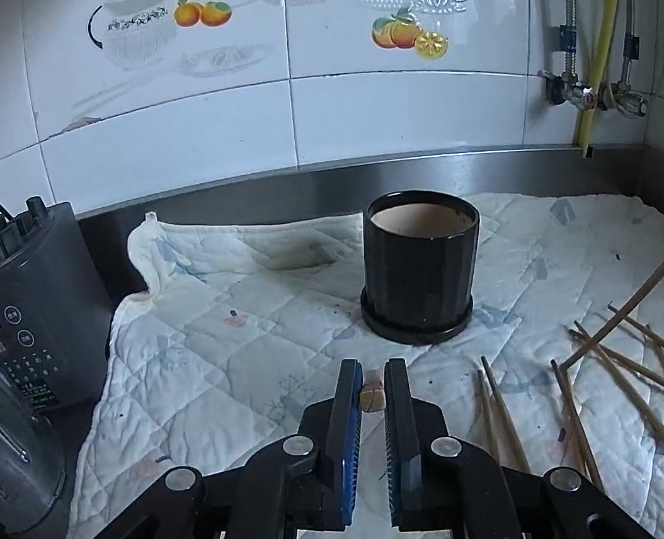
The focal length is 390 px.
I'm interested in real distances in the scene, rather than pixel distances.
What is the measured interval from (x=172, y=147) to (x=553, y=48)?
0.541 m

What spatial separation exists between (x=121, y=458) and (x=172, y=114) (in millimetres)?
361

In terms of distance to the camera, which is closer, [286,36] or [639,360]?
[639,360]

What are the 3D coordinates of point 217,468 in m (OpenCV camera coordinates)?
(-0.088, 0.146, 0.252)

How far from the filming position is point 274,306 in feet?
1.358

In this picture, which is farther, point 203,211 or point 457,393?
point 203,211

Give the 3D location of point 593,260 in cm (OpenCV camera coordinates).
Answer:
(34.3, -1.2, 42.6)

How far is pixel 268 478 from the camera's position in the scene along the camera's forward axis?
0.228 feet

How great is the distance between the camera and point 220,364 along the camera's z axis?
0.345 meters

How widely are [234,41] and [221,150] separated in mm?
131

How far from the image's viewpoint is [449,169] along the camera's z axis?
48.0 centimetres

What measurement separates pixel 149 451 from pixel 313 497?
0.262 m

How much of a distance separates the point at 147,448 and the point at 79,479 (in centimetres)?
7.5

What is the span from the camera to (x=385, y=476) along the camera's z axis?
238 mm

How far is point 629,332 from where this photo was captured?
312 millimetres

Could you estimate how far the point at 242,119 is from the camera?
423 millimetres

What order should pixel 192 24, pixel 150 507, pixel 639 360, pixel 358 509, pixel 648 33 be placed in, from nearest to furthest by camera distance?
pixel 150 507 → pixel 358 509 → pixel 639 360 → pixel 192 24 → pixel 648 33

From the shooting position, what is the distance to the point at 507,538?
4.8cm

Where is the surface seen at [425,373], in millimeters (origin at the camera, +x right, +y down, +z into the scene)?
(79, 90, 316)

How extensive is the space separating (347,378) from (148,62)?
42.4 centimetres

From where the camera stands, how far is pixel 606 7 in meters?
0.355

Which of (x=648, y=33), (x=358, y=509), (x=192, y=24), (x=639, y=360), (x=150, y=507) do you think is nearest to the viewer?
(x=150, y=507)

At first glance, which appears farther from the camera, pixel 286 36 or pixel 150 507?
pixel 286 36
